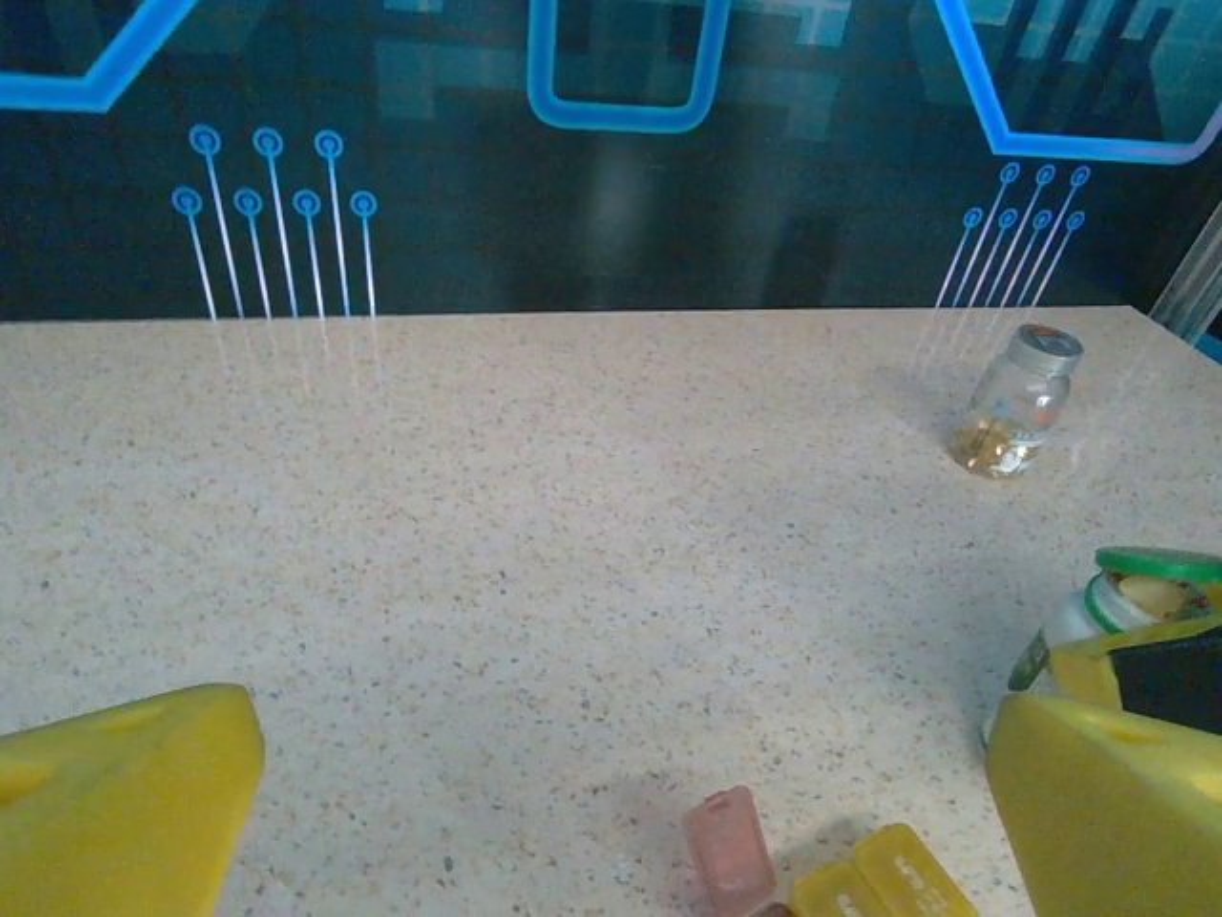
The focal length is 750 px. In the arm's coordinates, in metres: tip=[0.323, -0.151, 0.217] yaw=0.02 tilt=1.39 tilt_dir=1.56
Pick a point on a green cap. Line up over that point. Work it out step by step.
Green cap: at (1135, 562)
Going straight down, the gripper lands: below the picture
Offset right in the picture ≈ 0.197 m
Offset up in the picture ≈ 0.136 m
Picture right, in the arm's axes = (cos(yaw), sin(yaw)) = (cos(0.02), sin(0.02)) = (1.000, 0.020)
Picture up, in the arm's axes = (-sin(yaw), cos(yaw)) = (-0.020, 1.000)
Move = offset right · picture right + offset up · picture up = 0.197 · (1.000, 0.020) + 0.136 · (-0.020, 1.000) = (0.194, 0.140) m
Target = tip + move = (0.323, -0.151) + (0.194, 0.140) = (0.517, -0.011) m
Length of the move = √(0.194² + 0.140²) = 0.239 m
Lined up already (within 0.02 m)? 0.239 ≥ 0.02, so no
